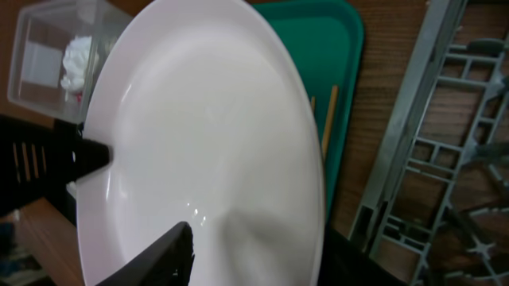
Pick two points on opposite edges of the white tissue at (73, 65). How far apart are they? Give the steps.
Actual size ≈ 11.9 cm
Opposite edges: (69, 91), (79, 36)
Size in pixels = √((79 − 69)² + (91 − 36)²) = 56 px
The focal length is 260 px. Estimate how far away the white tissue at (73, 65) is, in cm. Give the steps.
Distance from the camera = focal length × actual size / size in pixels = 260 × 11.9 / 56 = 55.2 cm
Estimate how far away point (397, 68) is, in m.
0.241
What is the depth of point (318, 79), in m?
0.278
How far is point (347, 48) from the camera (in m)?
0.263
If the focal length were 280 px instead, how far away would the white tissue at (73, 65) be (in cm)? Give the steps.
Distance from the camera = focal length × actual size / size in pixels = 280 × 11.9 / 56 = 59.5 cm
